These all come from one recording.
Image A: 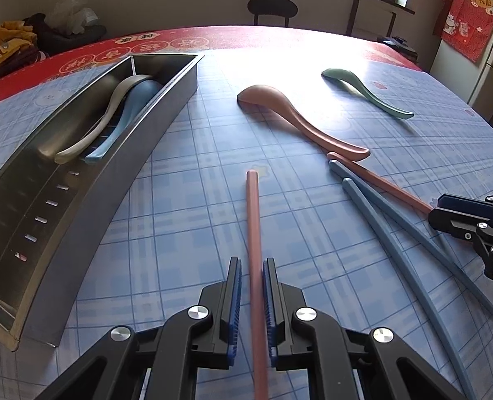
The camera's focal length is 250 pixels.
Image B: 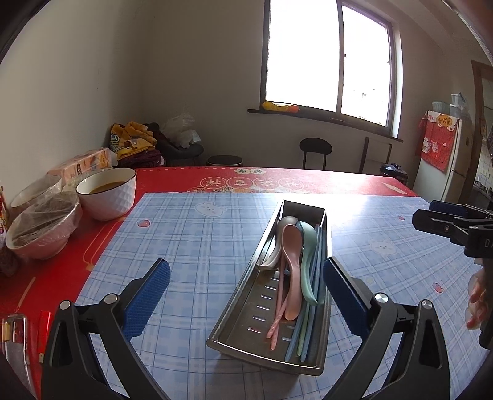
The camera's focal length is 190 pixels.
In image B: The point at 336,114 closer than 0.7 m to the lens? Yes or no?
no
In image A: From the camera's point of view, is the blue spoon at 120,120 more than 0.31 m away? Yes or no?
no
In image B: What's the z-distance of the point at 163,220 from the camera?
about 0.334 m
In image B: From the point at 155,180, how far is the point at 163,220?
about 0.230 m
